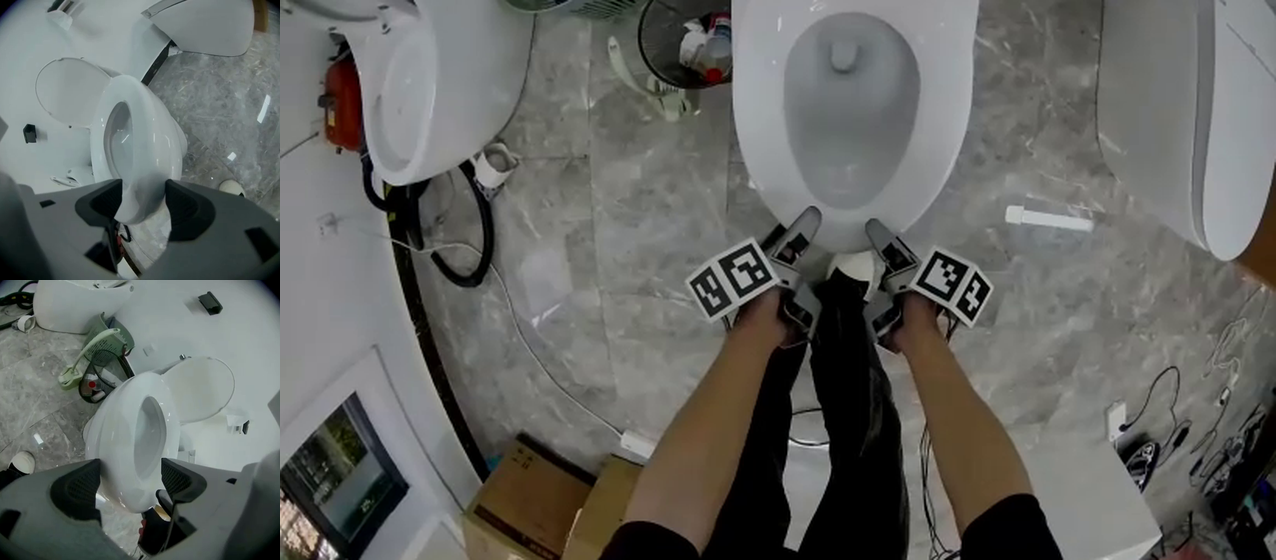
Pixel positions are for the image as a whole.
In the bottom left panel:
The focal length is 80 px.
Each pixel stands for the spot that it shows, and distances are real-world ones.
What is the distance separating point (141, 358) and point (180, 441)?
111.0 cm

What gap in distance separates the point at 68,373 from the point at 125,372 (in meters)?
0.65

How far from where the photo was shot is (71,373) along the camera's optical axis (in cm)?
32.1

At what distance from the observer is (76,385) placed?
1.315 feet

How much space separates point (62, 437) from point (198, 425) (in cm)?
120.0

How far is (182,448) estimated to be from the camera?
1.11 metres

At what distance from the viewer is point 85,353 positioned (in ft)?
1.49

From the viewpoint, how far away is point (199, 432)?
88.3 cm

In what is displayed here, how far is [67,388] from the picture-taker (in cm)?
35.3

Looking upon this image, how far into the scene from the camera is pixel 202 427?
0.84 meters

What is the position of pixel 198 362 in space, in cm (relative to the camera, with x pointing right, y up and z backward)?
(31.0, 29.1, -33.2)

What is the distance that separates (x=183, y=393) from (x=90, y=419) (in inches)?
22.57

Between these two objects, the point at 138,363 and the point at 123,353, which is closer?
the point at 123,353

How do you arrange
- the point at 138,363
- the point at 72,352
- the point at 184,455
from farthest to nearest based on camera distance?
the point at 184,455 > the point at 138,363 > the point at 72,352

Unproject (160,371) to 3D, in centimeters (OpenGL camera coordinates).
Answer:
(11.4, 26.3, -40.5)

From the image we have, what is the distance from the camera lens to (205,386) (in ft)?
1.25

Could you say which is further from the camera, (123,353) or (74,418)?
(123,353)
